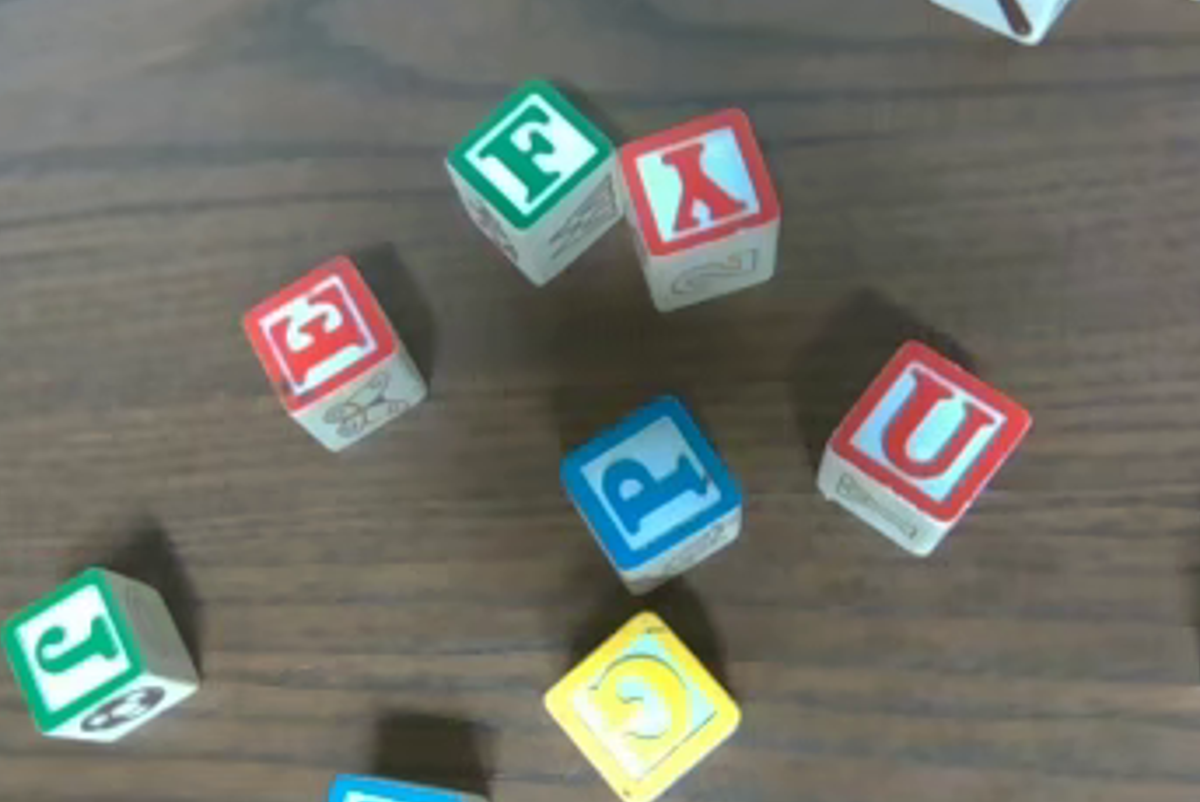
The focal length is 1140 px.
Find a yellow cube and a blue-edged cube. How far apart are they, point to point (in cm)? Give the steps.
Yellow cube: pixel (645, 709), depth ≈ 23.3 cm
Blue-edged cube: pixel (652, 488), depth ≈ 24.2 cm
Offset across the image ≈ 4.6 cm
Depth offset = 24.2 - 23.3 = 0.9 cm
Total distance = √(offset across the image² + depth offset²) = √(4.6² + 0.9²) = 4.7 cm
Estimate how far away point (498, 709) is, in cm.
27.0
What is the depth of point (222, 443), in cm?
30.0
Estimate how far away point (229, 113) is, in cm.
32.0
